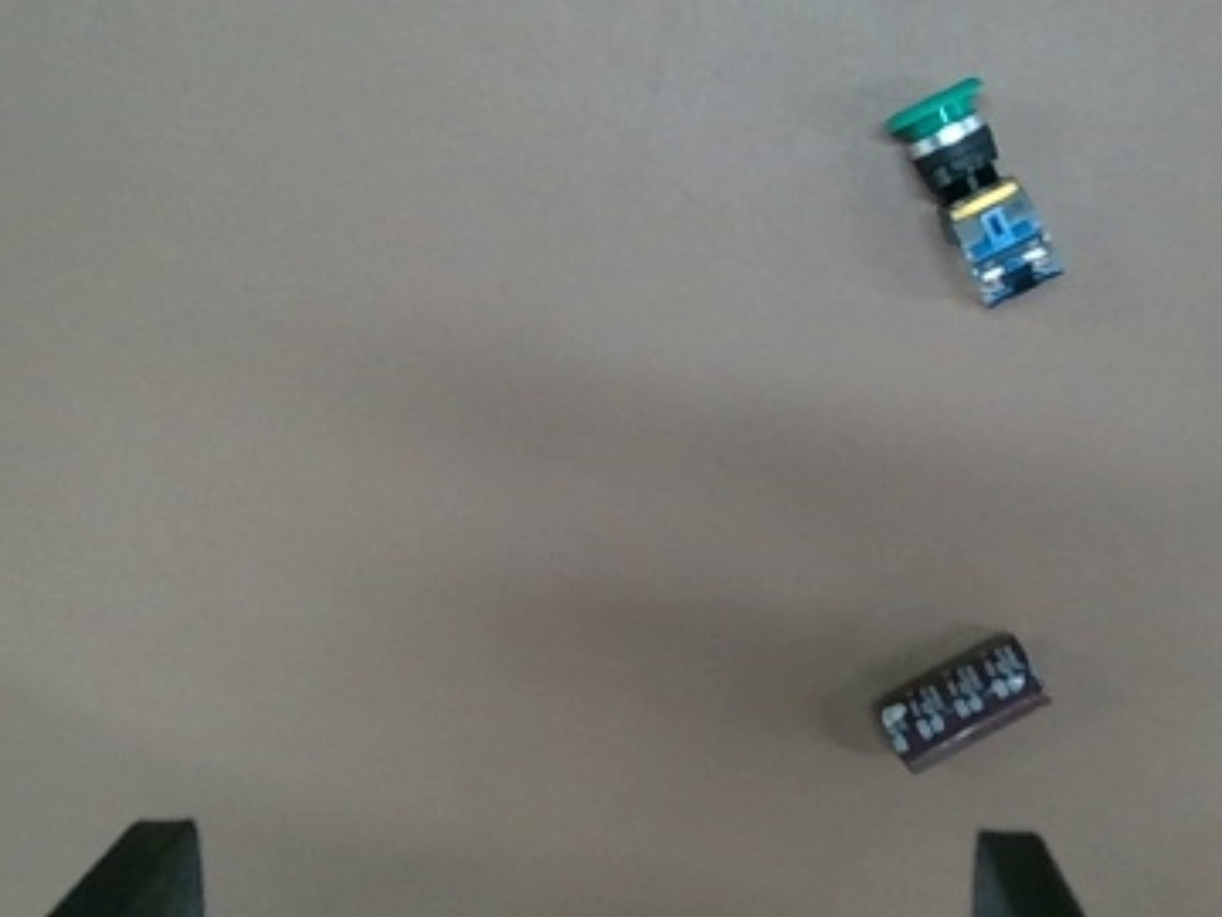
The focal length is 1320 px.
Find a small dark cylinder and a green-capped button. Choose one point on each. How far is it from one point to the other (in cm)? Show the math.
Small dark cylinder: at (969, 701), depth ≈ 50.3 cm
Green-capped button: at (982, 195), depth ≈ 46.3 cm
Offset across the image ≈ 18.8 cm
Depth offset = 50.3 - 46.3 = 4.0 cm
Straight-line distance = sqrt(offset across the image^2 + depth offset^2) = sqrt(18.8^2 + 4.0^2) = 19.2 cm
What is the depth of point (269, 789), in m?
0.55
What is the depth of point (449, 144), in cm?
50.8
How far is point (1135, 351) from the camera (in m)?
0.50
